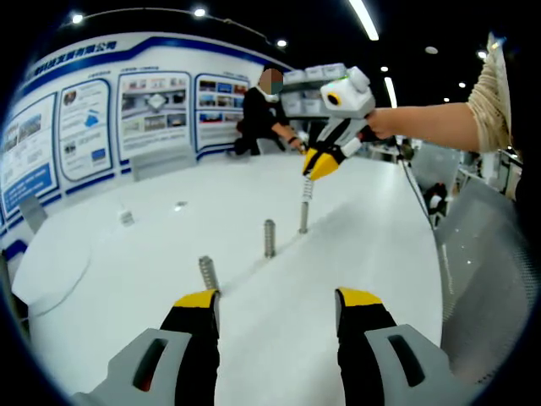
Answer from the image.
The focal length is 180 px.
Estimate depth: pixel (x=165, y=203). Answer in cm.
46
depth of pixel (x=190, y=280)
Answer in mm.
207
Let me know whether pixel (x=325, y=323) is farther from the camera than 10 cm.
yes
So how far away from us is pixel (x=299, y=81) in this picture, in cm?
228
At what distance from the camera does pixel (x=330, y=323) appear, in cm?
15
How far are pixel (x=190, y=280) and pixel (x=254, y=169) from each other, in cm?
71
